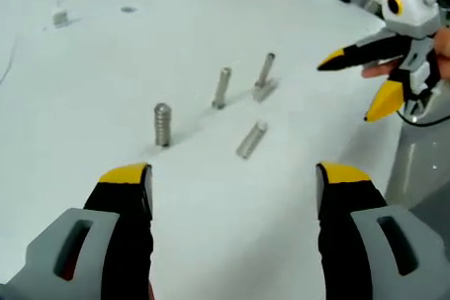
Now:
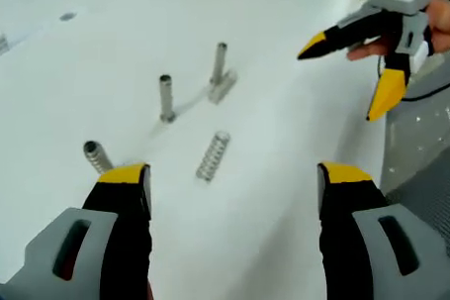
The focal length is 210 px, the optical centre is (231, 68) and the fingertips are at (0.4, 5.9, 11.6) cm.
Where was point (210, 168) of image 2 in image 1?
[248, 149]
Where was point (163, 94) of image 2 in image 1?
[220, 83]
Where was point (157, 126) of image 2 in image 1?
[208, 110]
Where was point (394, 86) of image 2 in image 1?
[391, 94]
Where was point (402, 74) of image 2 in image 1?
[400, 86]
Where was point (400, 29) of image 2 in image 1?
[407, 51]
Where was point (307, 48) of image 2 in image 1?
[326, 60]
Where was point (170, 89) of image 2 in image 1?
[227, 80]
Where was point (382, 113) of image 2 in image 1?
[380, 118]
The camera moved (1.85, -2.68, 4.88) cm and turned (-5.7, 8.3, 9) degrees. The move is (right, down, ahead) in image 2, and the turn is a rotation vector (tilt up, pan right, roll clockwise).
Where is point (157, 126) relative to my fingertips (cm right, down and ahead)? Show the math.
Same point in image 1: (208, 110)
Lens distortion: too large to triangulate
Estimated depth ≈ 20.4 cm
Right of the camera ≈ -7.6 cm
Down from the camera ≈ 6.1 cm
Offset = (right, down, depth) - fingertips = (-7.6, 6.1, 20.4) - (0.4, 5.9, 11.6) = (-8.0, 0.2, 8.8) cm
Between the fingers? no
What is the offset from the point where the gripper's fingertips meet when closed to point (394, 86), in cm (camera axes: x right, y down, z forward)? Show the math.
Same point in image 1: (391, 94)
Lens distortion: too large to triangulate
Estimated depth ≈ 13.1 cm
Right of the camera ≈ 13.1 cm
Down from the camera ≈ 1.5 cm
Offset = (right, down, depth) - fingertips = (13.1, 1.5, 13.1) - (0.4, 5.9, 11.6) = (12.7, -4.4, 1.5) cm
Between the fingers? no
